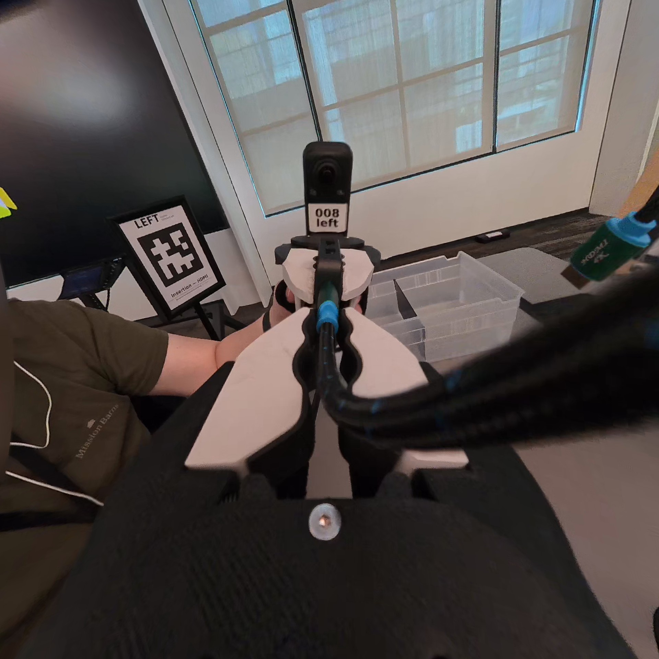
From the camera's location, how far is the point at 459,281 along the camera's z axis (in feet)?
1.92

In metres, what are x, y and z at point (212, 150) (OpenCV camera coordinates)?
(-0.986, -1.517, 2.339)

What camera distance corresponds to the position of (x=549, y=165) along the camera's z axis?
257.6cm

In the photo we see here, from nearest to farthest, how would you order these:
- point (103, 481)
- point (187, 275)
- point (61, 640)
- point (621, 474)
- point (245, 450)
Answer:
point (61, 640), point (245, 450), point (621, 474), point (103, 481), point (187, 275)

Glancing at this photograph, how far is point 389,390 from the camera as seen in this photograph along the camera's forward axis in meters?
0.08

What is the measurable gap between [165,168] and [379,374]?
157.0 centimetres

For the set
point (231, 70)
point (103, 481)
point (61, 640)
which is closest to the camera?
point (61, 640)

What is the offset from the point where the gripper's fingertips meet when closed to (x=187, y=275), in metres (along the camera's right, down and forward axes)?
(-0.455, -0.165, 0.743)

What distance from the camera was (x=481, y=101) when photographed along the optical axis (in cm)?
239.6

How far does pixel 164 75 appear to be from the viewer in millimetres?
1102

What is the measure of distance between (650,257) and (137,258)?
989 mm

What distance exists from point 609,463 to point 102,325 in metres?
0.63

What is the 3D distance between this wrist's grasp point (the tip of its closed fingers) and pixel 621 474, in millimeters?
344

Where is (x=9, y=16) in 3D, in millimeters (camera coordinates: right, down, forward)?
(-1161, -1136, 1003)

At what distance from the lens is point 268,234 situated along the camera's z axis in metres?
2.83

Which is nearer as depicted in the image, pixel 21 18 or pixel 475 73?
pixel 21 18

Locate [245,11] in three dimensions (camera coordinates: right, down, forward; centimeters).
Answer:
(-63.7, -241.7, 209.9)

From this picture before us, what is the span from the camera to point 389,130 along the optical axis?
2482 millimetres

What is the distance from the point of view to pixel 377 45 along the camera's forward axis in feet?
7.25

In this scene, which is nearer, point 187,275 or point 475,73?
point 187,275

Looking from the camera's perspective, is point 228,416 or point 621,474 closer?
point 228,416

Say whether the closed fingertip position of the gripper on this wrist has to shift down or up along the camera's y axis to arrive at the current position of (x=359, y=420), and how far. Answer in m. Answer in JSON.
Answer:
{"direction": "down", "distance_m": 0.029}

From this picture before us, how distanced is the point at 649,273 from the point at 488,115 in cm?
334.9

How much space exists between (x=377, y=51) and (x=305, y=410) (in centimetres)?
314.4

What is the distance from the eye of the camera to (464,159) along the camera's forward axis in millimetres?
2600

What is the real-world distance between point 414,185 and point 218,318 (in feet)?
7.26

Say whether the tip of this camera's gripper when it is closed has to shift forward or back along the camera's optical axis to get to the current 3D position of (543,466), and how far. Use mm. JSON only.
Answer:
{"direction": "forward", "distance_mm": 146}
